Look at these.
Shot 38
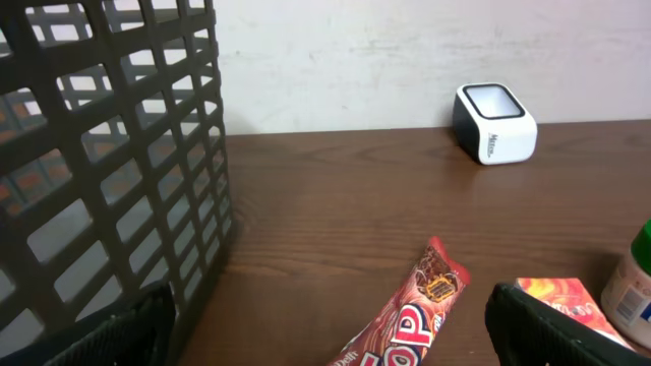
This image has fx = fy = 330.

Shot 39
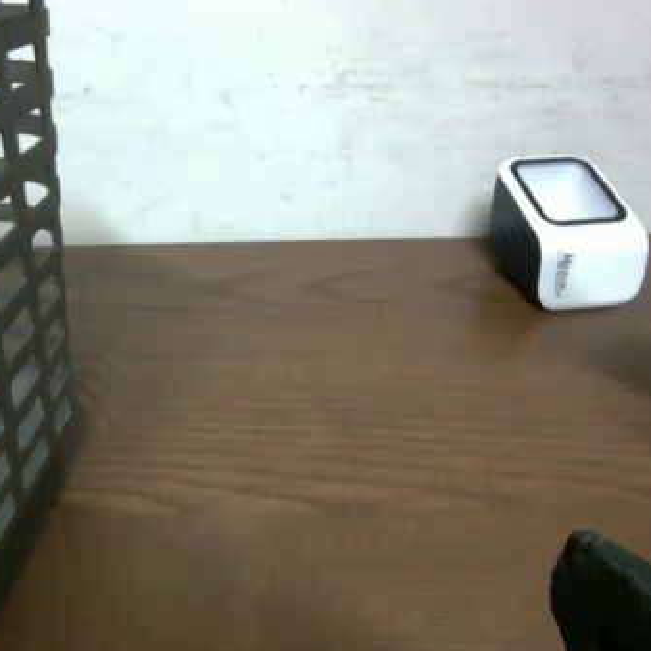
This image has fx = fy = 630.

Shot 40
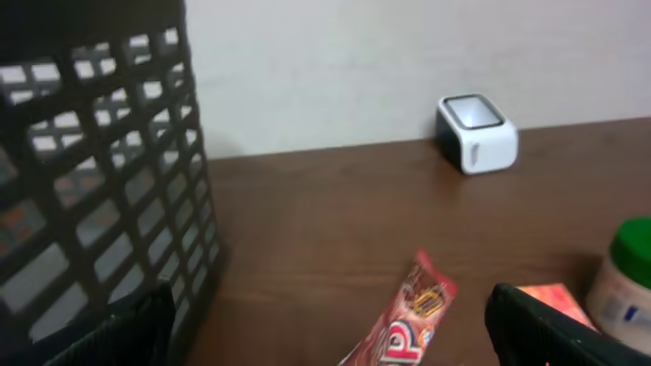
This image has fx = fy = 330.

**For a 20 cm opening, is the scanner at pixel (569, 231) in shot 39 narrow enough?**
yes

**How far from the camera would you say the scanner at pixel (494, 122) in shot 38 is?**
approximately 46 cm

